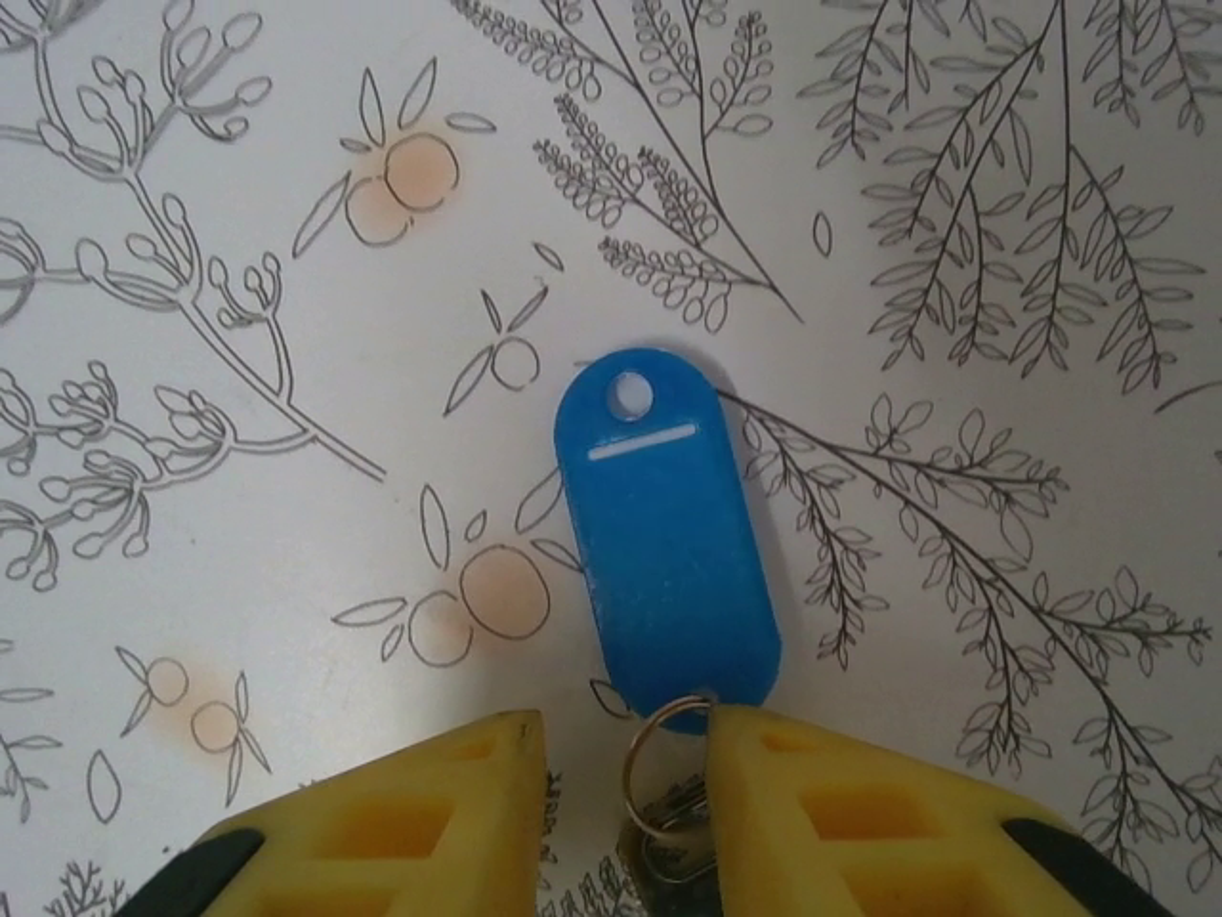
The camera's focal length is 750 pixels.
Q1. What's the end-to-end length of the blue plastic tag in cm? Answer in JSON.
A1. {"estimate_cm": 4.5}

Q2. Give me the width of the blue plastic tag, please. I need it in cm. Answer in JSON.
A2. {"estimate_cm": 2.2}

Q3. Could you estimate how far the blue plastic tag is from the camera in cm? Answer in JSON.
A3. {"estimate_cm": 9.5}

